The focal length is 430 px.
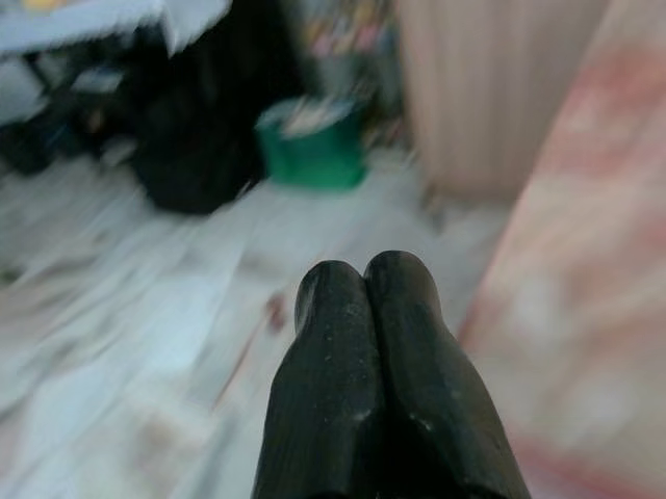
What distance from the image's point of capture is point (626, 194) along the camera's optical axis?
0.674 feet

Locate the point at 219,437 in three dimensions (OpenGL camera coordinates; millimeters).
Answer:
(-262, -421, -950)

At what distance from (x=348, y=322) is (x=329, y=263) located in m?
0.027

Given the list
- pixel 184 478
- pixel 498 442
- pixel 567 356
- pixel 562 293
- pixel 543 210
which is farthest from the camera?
pixel 184 478

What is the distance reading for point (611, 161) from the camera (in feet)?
0.751

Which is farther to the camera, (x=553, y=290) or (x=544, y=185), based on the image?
(x=544, y=185)

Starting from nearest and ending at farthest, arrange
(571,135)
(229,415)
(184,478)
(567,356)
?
(567,356) → (571,135) → (184,478) → (229,415)

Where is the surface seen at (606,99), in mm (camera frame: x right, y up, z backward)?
(185, 104, -284)

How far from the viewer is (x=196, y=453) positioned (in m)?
0.928

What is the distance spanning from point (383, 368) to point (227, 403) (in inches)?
41.39

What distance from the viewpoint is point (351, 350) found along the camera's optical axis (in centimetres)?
6.4

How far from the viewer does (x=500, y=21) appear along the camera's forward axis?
90.0cm

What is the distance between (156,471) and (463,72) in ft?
3.773

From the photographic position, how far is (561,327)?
0.155 m

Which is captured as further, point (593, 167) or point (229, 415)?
point (229, 415)

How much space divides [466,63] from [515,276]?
3.145 ft

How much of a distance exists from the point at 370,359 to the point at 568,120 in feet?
0.903

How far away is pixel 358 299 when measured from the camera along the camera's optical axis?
0.259 feet

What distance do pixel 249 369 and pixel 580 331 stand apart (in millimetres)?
1026

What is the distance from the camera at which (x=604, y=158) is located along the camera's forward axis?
23.3 centimetres

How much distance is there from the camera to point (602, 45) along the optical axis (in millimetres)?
343

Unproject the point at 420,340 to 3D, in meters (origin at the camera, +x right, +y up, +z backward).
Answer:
(0.013, -0.014, -0.065)

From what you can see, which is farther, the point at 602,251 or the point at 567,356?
the point at 602,251
